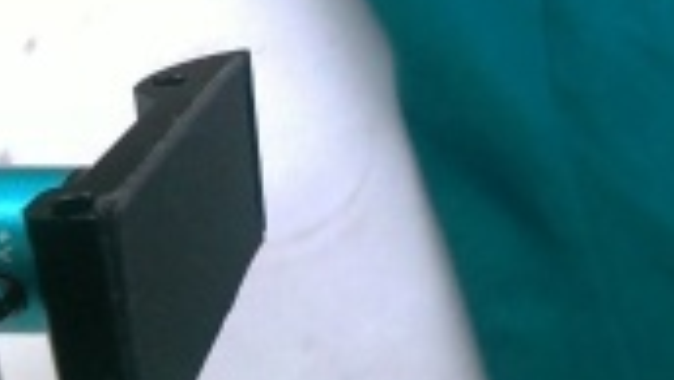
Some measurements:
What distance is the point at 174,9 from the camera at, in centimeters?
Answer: 21.3 cm.
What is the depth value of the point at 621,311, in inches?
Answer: 6.3 in.
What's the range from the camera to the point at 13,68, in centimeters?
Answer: 20.8 cm.
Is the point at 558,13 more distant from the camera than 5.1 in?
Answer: Yes.
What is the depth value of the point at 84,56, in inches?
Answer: 8.2 in.
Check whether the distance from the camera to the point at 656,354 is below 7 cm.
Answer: No.
